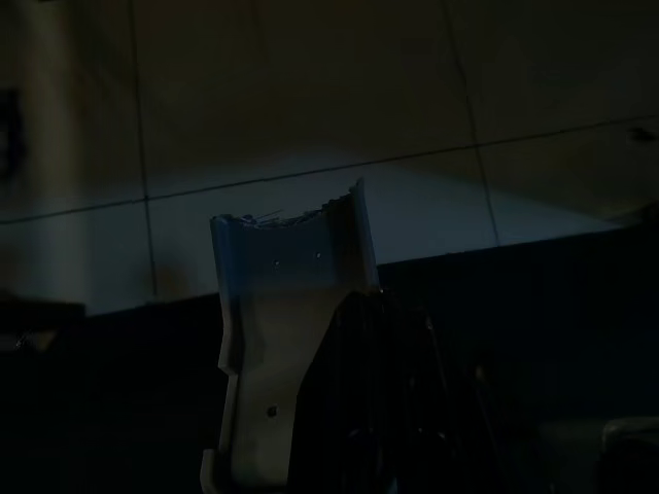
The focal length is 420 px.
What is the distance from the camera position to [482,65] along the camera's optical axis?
75.4 centimetres

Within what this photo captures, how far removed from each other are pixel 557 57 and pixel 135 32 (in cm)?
80.2

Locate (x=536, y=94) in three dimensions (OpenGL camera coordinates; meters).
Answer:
(0.364, 0.266, -0.744)

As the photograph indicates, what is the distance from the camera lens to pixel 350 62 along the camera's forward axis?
2.501 feet

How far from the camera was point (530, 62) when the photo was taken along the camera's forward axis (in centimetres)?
75.7

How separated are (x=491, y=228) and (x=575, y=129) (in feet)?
0.83

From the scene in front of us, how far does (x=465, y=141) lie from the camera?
2.353 ft

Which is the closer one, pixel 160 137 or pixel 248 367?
pixel 248 367

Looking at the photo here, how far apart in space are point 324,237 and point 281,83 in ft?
2.25

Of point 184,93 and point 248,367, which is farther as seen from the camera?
point 184,93

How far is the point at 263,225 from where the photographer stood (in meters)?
0.15

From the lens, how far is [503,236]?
676 millimetres

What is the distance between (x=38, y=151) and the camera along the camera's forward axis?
0.76 metres

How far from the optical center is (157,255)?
69.3 cm

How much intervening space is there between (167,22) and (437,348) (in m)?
0.91

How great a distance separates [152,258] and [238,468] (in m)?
0.65

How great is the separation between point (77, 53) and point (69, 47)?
0.02 m

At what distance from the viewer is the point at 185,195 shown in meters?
0.72

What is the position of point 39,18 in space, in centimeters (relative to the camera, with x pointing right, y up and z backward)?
(-58.6, 44.1, -80.9)

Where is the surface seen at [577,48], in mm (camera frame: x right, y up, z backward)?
(449, 358, -765)

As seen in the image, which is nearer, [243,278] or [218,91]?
[243,278]
